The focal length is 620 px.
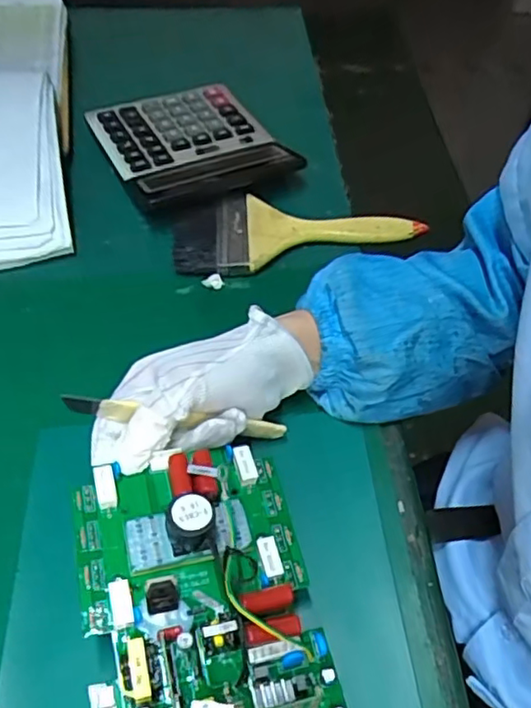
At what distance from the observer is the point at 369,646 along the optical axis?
32.6 centimetres

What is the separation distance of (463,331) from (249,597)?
0.222 meters

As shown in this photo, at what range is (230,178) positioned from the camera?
0.544m

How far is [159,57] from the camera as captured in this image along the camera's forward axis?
2.828 ft

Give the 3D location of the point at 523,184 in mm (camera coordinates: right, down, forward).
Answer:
(155, -100, 372)

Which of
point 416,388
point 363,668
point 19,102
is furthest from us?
point 19,102

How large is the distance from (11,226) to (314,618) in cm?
38.1

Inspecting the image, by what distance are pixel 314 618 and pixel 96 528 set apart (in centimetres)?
13.2

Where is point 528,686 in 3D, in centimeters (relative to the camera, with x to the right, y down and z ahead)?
(16.4, 20.7, 35.0)

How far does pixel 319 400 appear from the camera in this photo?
16.64 inches

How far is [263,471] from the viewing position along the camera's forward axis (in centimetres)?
36.3

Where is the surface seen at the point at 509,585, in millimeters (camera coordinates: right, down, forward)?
(136, 129, 321)

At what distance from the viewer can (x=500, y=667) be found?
1.181 feet

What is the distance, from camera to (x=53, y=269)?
52.4 centimetres

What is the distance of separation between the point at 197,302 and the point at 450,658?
0.326 meters

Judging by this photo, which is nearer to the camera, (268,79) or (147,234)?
(147,234)

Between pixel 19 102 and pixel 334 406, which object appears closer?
pixel 334 406

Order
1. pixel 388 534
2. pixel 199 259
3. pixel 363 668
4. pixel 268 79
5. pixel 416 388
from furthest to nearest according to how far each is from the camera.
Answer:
1. pixel 268 79
2. pixel 199 259
3. pixel 416 388
4. pixel 388 534
5. pixel 363 668

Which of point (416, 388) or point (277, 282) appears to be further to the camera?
point (277, 282)

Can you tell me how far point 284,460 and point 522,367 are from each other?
16.6 centimetres

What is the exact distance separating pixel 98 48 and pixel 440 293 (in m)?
0.616

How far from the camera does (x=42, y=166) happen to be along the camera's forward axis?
1.761ft

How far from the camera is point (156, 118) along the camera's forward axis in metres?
0.635
